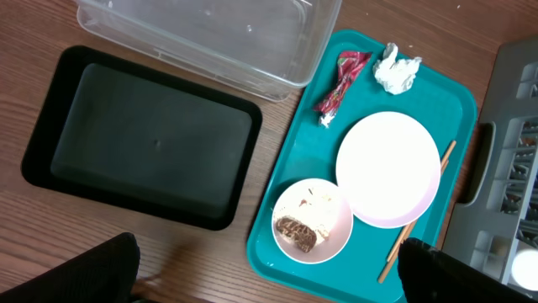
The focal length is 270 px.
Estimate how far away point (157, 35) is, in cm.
31.7
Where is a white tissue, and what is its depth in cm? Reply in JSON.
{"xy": [395, 72], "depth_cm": 42.8}
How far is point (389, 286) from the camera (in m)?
0.455
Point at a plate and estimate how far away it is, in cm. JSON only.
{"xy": [387, 161], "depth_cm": 45.4}
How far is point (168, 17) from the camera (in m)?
0.398
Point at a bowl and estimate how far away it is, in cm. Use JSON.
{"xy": [324, 252], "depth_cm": 40.4}
